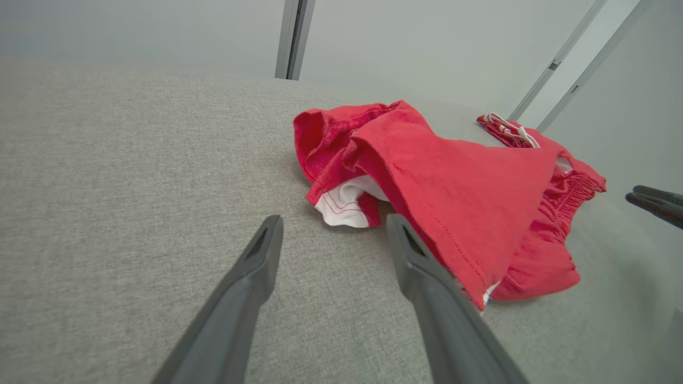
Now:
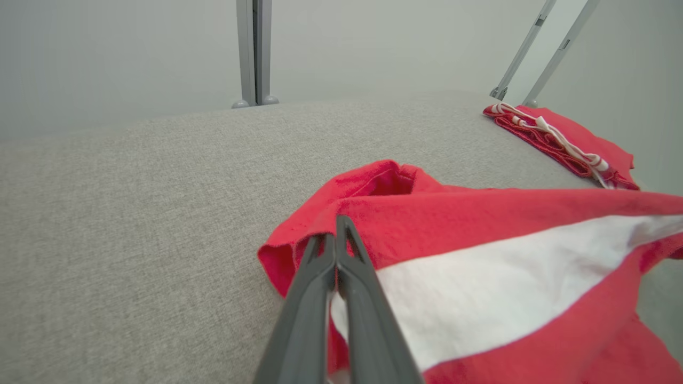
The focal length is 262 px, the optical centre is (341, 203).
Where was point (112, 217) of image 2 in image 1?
[179, 109]
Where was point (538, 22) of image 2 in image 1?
[551, 66]
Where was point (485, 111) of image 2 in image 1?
[478, 119]
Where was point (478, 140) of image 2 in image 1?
[465, 135]
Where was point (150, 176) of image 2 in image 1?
[206, 95]
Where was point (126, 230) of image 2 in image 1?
[188, 117]
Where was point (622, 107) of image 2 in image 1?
[618, 152]
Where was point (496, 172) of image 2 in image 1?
hidden
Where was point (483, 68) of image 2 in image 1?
[495, 100]
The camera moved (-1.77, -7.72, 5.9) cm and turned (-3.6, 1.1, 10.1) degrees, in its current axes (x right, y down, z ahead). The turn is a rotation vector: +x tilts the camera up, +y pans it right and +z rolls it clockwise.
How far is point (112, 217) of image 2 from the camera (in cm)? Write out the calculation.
Match in image 1: (179, 109)
Lens distortion: too large to triangulate
Depth by eye ≈ 15.5 cm
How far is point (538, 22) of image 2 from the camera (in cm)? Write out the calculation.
Match in image 1: (551, 66)
Lens distortion: too large to triangulate
Depth by eye ≈ 89.5 cm
